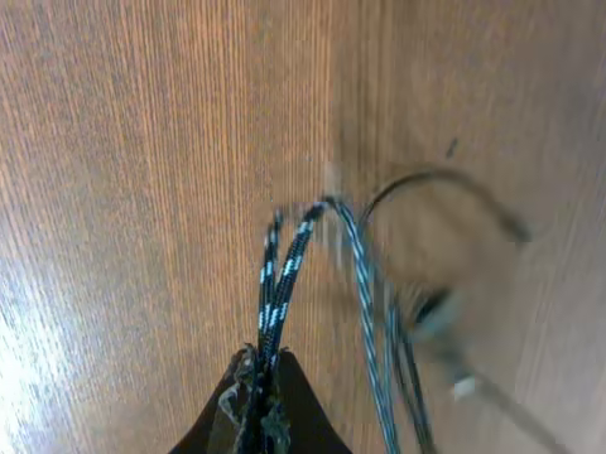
Okay, point 158,61 versus point 77,433: which one's closer to the camera? Use a full sentence. -> Looking at point 158,61 and point 77,433, what sits nearer the lens is point 158,61.
Check whether point 388,304 lies at a greater depth than point 237,415. (Y/N) -> Y
What's the z-distance of point 376,33 from the camera? (Unit: cm) No need to be exact. Use a full sentence. -> The depth of point 376,33 is 21 centimetres.
